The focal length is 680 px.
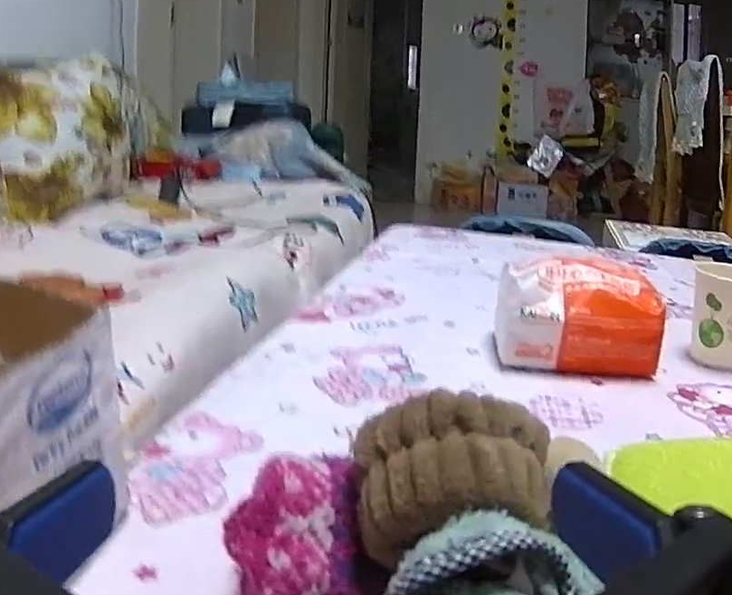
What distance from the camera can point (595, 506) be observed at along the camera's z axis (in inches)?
4.55

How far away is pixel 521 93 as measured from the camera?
3774 millimetres

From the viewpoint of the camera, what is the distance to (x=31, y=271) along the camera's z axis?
954 mm

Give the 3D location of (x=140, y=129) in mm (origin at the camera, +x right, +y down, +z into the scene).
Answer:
(-623, -470, 1776)

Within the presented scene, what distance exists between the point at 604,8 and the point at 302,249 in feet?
12.310

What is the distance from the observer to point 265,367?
45.8 cm

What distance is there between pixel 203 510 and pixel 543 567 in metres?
0.175

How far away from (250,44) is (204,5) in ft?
1.411

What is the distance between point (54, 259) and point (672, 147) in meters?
2.004

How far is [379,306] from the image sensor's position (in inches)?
23.92

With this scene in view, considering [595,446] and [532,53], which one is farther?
[532,53]

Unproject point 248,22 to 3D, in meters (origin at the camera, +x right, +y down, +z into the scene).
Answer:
(-0.560, -1.341, 3.071)

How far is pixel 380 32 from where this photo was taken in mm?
4438

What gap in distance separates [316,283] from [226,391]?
2.778ft

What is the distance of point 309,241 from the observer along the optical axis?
1.304 metres

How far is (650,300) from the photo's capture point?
1.525 feet

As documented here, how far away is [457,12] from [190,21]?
1.693 metres

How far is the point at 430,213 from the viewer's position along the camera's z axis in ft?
12.080

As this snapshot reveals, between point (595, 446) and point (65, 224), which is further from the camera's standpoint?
point (65, 224)

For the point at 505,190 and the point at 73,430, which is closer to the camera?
the point at 73,430

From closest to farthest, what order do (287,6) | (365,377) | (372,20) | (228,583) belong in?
(228,583)
(365,377)
(287,6)
(372,20)

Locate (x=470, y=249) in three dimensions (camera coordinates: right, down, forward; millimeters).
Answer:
(136, -63, 881)

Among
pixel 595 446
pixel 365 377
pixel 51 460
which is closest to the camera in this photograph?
pixel 51 460
